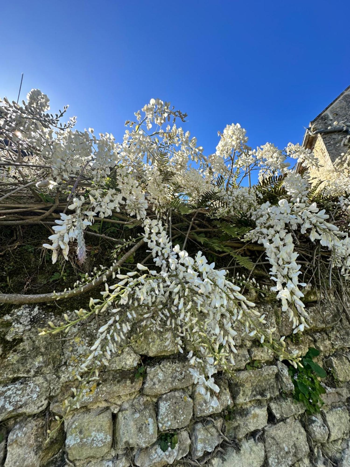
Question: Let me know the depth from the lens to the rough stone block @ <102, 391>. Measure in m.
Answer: 0.696

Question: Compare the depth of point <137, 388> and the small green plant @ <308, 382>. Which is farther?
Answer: small green plant @ <308, 382>

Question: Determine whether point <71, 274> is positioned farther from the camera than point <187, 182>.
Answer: no

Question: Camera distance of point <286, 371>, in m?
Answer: 0.891

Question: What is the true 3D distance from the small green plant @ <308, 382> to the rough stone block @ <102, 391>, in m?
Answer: 0.757

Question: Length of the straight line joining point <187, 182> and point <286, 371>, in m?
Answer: 0.859

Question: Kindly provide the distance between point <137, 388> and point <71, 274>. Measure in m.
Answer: 0.431

